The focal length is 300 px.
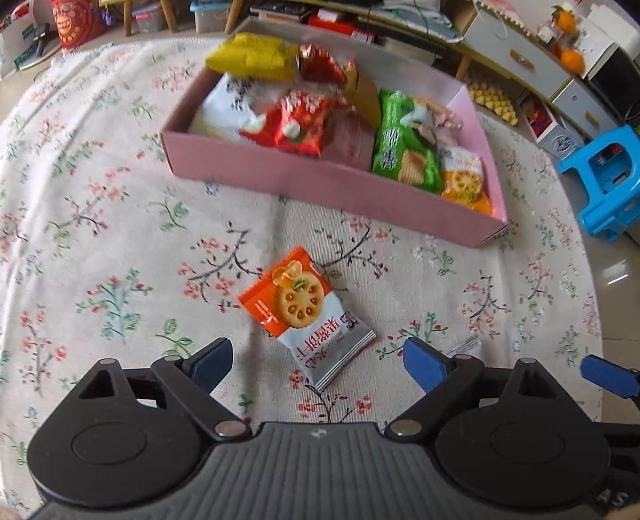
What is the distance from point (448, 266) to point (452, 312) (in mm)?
35

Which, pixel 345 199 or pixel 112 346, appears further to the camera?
pixel 345 199

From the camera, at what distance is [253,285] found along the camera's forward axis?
16.7 cm

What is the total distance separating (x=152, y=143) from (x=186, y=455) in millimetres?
222

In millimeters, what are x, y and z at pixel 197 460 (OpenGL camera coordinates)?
(-24, -38, -47)

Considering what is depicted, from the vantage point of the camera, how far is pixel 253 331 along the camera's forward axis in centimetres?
16.3

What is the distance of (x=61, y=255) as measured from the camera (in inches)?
5.79

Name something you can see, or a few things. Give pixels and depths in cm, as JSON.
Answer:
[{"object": "pink box", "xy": [320, 176], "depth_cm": 17.3}]

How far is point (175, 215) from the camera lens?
17.6 cm

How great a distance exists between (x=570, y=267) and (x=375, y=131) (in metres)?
0.277

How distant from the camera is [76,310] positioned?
0.460 ft

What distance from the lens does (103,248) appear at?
15.7 cm

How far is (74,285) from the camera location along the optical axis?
144mm

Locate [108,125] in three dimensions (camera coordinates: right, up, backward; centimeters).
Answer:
(-18.1, 12.6, -18.7)

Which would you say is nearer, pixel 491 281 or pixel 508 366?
pixel 508 366

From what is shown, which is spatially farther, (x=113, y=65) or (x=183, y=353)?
(x=113, y=65)

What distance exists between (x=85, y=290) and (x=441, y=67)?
1255 millimetres

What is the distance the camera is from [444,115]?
0.795 ft
